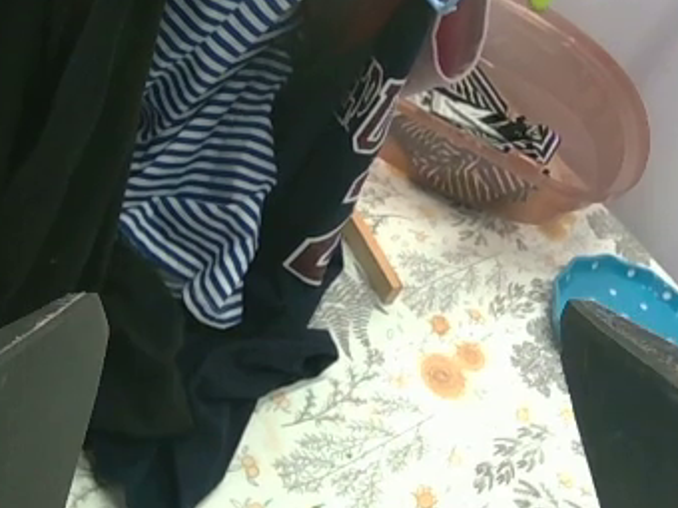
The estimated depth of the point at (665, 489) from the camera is 0.105 m.
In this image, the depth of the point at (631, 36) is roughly 0.922 m.
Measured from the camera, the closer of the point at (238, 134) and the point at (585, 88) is the point at (238, 134).
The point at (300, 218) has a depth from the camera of 0.532 m.
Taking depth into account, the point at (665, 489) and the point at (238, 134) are 0.469 m apart.
